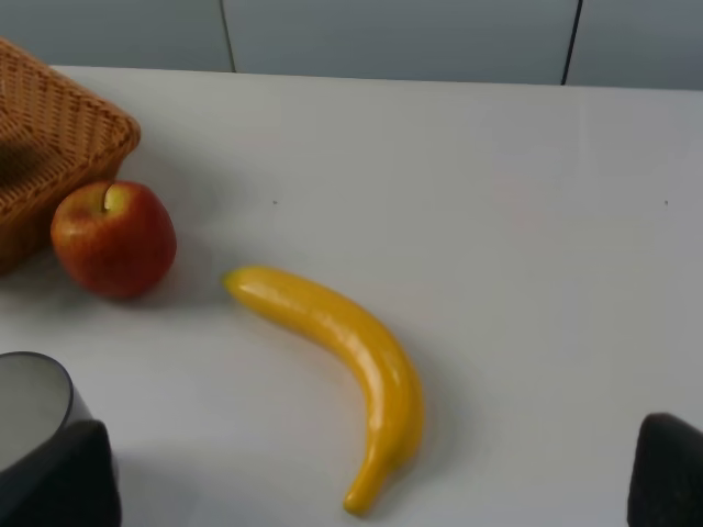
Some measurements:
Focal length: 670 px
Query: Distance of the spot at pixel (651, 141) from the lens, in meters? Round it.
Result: I'd say 0.59m.
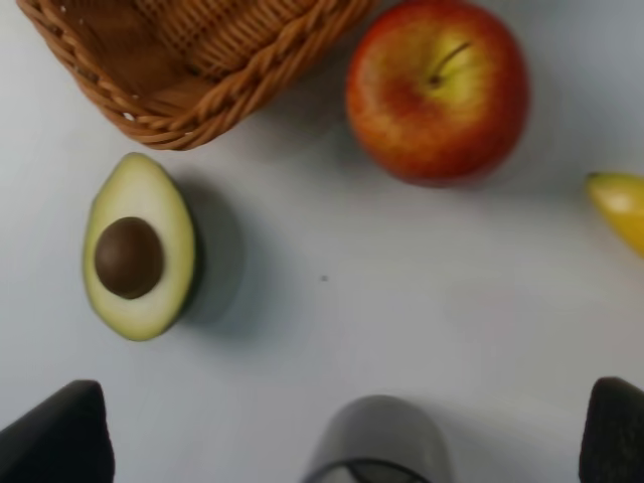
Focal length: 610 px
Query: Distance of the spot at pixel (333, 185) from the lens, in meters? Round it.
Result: I'd say 0.33m.
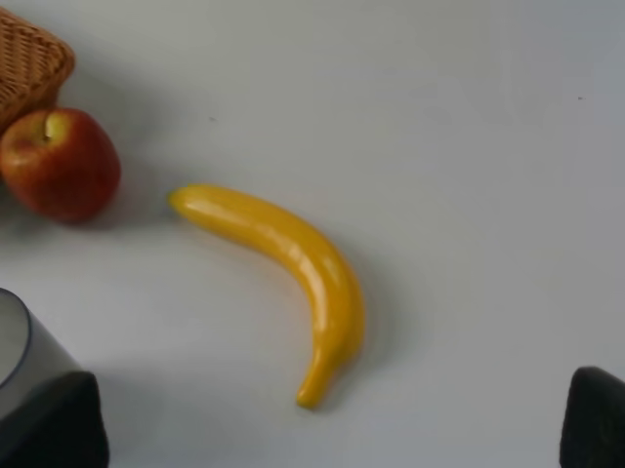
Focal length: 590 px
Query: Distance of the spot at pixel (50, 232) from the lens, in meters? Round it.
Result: I'd say 0.46m.
